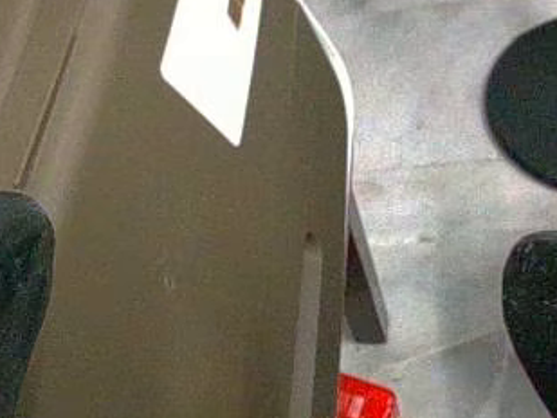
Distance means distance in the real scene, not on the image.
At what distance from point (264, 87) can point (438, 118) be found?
766 millimetres

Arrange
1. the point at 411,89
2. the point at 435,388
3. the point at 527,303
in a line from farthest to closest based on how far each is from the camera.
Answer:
the point at 411,89
the point at 435,388
the point at 527,303

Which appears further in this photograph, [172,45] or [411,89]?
[411,89]

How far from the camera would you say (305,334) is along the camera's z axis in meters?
0.326

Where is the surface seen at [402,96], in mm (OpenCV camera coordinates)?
(179, -164, 1071)

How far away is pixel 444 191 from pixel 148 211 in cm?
79.9

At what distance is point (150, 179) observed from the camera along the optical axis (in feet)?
0.777

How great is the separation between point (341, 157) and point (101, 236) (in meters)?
0.208

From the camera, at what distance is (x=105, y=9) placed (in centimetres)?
23.9

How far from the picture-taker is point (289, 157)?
0.331 meters

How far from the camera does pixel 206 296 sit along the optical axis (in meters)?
0.255

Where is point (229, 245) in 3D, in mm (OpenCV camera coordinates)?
(-18, 14, 274)

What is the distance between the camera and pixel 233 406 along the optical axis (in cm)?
26.2

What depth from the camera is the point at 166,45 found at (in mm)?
256

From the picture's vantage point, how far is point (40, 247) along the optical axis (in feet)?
0.320

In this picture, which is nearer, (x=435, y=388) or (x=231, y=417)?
(x=231, y=417)

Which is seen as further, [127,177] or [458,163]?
[458,163]

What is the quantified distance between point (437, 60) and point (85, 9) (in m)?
0.915

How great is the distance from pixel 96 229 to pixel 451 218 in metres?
0.806

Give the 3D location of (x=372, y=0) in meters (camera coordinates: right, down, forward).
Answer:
(0.148, -0.332, 1.170)

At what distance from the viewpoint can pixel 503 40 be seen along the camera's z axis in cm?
108.4

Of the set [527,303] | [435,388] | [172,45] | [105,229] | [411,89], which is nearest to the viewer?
[527,303]

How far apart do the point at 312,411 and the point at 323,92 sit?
0.540ft
